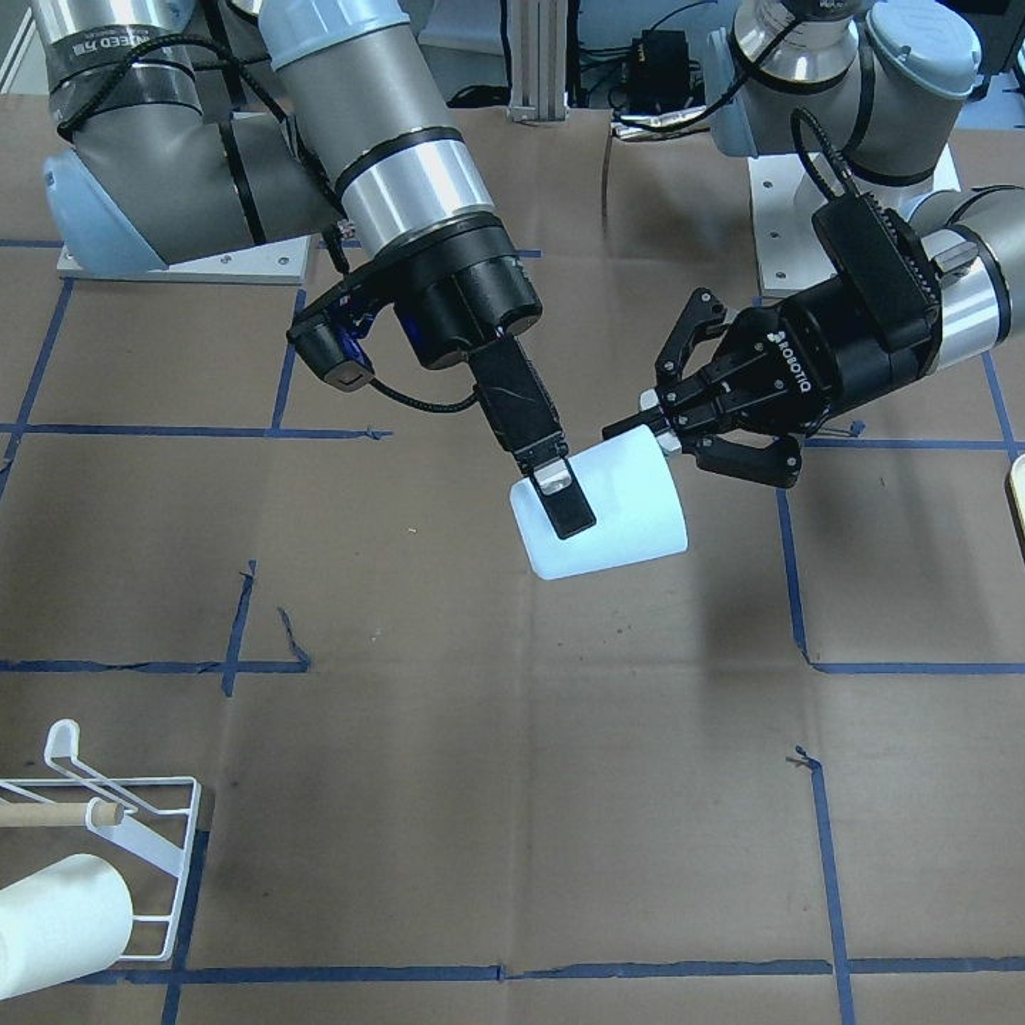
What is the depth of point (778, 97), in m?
0.91
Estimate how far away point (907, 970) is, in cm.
74.8
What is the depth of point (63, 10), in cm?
56.5
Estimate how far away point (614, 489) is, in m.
0.53
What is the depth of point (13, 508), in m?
0.91
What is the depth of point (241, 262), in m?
1.05
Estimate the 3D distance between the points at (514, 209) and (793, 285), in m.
0.32
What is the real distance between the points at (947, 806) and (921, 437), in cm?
36.8
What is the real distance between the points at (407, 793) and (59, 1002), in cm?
27.7
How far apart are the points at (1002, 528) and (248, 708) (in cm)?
70.3
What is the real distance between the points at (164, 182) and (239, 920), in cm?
52.3
